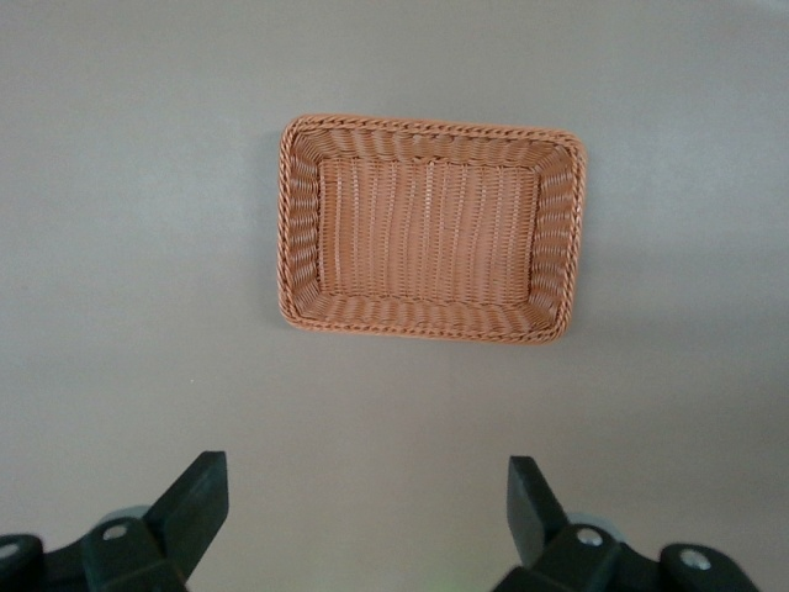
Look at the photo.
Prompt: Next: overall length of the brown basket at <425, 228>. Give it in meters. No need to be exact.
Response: 0.34 m.

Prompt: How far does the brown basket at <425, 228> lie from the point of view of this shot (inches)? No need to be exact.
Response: 24 in.

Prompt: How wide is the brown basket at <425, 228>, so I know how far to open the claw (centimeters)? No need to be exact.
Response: 24 cm.

